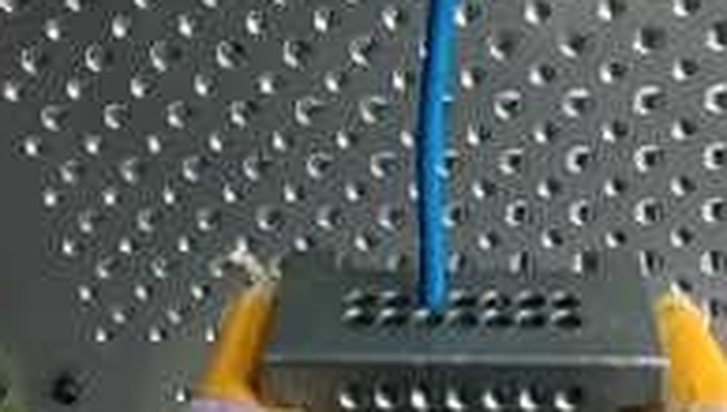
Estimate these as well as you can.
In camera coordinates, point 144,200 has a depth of 36.9 cm.
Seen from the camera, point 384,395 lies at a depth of 11.7 cm.
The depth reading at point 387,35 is 31.9 cm.
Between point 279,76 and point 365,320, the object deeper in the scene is point 279,76.
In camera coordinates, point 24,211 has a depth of 38.1 cm.
